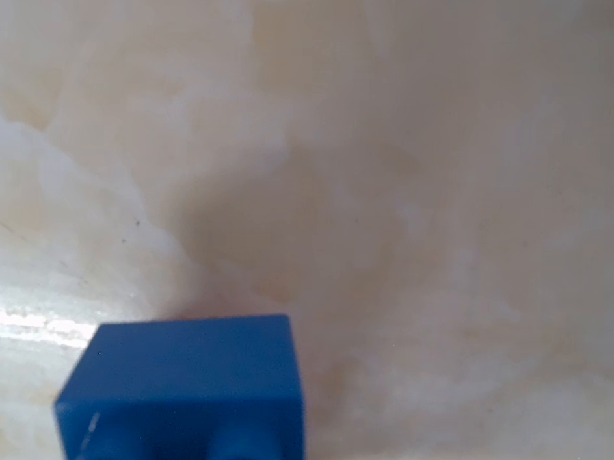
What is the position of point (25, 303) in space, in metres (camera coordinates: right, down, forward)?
(-0.062, 0.015, 0.085)

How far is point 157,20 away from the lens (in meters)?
0.07

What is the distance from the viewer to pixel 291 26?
7.8 centimetres

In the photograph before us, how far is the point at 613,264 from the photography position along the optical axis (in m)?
0.10

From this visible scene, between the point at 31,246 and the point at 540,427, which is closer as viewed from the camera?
the point at 31,246

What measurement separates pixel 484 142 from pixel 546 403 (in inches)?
2.28

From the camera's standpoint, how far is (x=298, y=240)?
9.0 cm

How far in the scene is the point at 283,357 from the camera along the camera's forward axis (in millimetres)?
63

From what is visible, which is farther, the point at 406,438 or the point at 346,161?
the point at 406,438

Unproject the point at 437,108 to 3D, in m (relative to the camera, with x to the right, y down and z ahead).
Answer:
(0.022, -0.020, 0.086)

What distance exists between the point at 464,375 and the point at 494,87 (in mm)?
56

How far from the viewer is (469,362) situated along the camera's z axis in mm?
103

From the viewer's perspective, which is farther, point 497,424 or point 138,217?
point 497,424

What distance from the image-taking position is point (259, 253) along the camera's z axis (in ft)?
0.29

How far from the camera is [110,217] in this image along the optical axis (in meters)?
0.08

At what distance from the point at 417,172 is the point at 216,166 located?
0.04 metres

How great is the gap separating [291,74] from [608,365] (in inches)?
3.49

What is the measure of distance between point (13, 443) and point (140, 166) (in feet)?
0.24

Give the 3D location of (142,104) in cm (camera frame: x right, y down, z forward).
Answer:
(-3.1, -2.2, 7.8)

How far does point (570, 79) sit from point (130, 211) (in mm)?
82

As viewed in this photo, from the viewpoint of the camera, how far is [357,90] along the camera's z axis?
0.08 m
